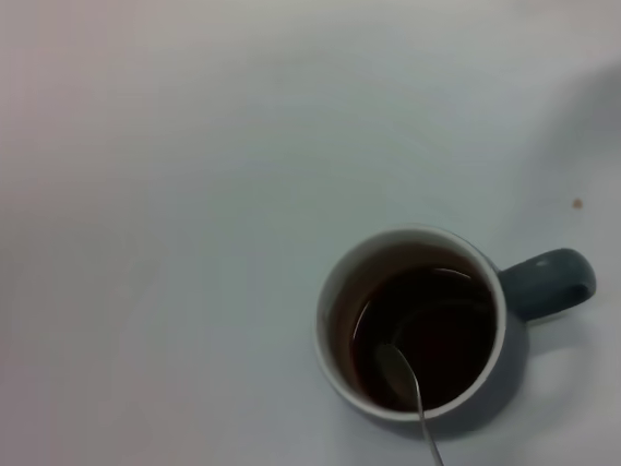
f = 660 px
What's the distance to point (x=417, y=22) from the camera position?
40.9 cm
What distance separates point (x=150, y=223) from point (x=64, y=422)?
13.2 cm
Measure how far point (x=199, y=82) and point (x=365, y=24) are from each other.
11.6 cm
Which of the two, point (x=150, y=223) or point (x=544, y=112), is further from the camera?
point (x=150, y=223)
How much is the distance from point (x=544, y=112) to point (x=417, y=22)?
9.8 cm
